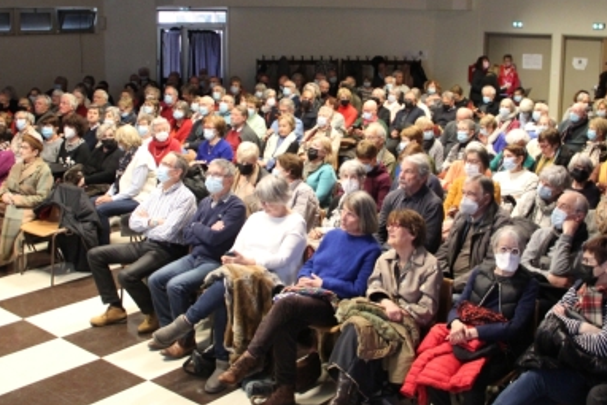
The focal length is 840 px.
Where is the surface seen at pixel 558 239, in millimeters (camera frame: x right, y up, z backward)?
(1380, -197, -4533)

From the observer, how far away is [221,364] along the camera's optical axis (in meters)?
4.76

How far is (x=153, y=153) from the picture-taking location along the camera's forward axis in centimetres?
717

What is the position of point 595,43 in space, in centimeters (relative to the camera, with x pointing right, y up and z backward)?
(451, 246, -1284)

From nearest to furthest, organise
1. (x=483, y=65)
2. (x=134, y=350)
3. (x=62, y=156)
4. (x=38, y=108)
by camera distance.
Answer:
(x=134, y=350) < (x=62, y=156) < (x=38, y=108) < (x=483, y=65)

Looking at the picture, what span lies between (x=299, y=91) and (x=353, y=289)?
821 cm

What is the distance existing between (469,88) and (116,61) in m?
5.94

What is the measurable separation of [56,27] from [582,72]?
8.26 meters

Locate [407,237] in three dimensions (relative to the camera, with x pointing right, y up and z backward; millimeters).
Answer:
(518, -173, -4181)

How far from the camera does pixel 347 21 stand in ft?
48.2

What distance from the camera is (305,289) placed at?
4.32 m

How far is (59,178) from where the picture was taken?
7.50m

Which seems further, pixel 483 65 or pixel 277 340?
pixel 483 65

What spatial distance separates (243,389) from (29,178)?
296 cm

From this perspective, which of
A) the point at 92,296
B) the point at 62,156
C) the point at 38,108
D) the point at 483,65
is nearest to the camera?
the point at 92,296

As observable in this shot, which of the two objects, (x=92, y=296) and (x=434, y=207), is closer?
(x=434, y=207)

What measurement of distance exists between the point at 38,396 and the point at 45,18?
957cm

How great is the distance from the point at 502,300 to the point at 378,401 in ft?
2.56

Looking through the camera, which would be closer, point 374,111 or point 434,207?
point 434,207

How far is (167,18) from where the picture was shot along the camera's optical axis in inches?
561

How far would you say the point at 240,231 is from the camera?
4.99 meters

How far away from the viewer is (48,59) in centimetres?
1306

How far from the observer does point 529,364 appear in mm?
3645
